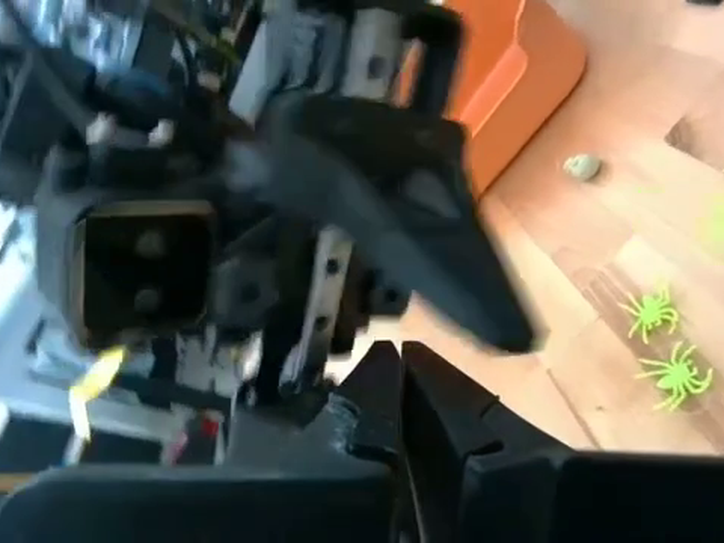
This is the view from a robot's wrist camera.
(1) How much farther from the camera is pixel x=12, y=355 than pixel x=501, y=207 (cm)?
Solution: 312.5
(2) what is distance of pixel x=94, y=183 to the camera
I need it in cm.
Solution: 15.3
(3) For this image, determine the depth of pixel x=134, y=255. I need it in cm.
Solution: 14.8
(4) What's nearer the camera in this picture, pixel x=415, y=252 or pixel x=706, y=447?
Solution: pixel x=415, y=252
